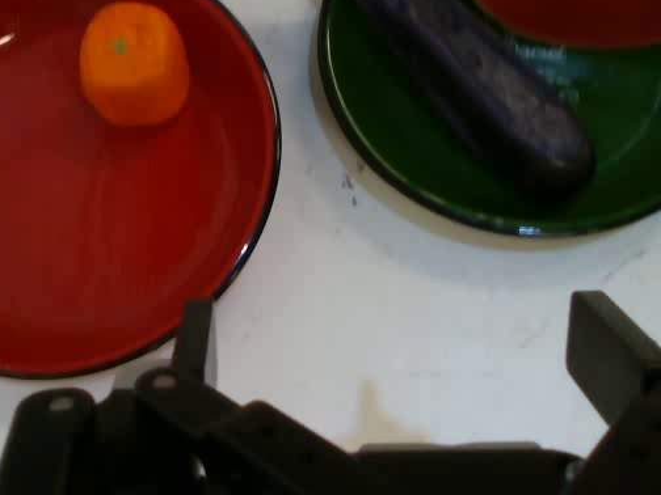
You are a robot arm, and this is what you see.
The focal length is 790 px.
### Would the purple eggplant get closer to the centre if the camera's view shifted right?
Yes.

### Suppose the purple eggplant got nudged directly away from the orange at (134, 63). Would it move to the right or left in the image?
Right.

